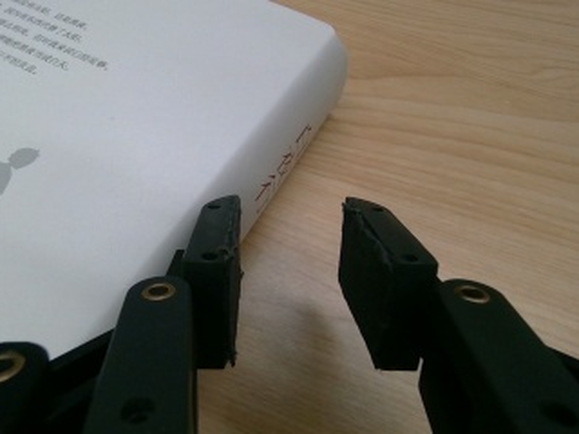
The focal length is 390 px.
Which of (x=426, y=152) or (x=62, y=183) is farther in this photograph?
(x=426, y=152)

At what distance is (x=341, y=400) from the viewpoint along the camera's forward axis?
0.110 metres

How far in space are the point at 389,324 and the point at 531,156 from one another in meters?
0.131

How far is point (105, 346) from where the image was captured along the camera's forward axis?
0.209 ft

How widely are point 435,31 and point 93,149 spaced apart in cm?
19.2

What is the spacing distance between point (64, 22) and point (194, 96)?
0.061 meters

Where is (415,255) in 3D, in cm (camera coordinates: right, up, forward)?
(2.3, -0.7, 7.5)

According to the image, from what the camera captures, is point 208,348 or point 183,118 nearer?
point 208,348

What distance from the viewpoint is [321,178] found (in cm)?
15.3

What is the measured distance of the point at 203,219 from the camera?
0.085 meters

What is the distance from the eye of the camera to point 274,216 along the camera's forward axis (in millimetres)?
142

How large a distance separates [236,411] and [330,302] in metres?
0.042

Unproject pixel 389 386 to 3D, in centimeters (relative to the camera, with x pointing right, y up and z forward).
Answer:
(2.8, -4.8, 11.4)

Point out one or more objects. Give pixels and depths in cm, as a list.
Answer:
- book (56, 136): 9.9 cm

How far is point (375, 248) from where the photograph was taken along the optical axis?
0.262ft

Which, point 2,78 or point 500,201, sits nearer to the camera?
point 2,78

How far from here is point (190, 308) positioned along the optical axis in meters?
0.064

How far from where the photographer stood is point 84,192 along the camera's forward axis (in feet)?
0.304
